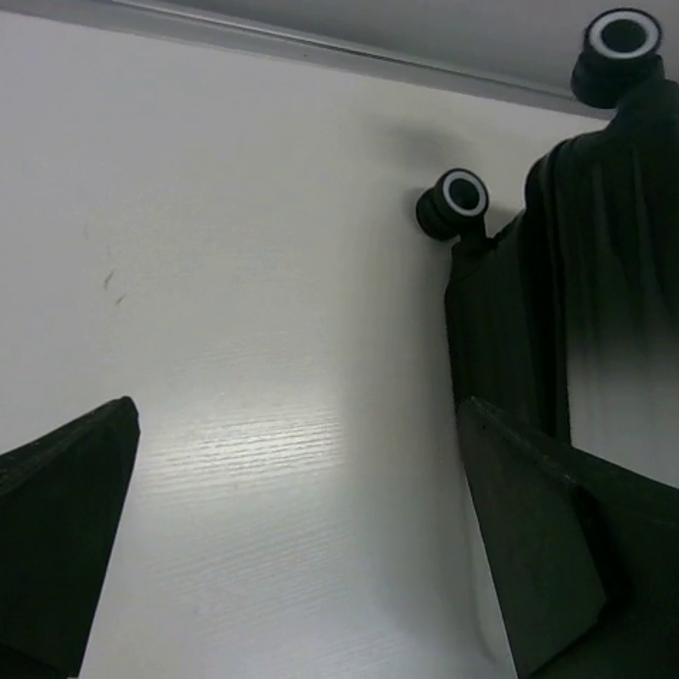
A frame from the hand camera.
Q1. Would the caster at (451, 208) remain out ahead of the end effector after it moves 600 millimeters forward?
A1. no

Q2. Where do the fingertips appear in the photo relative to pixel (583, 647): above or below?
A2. above

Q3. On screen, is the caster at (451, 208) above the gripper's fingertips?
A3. yes

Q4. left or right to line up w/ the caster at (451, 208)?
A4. right

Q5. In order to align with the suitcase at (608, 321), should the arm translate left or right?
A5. right

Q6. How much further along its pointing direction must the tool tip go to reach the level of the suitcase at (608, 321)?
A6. 16.3 centimeters

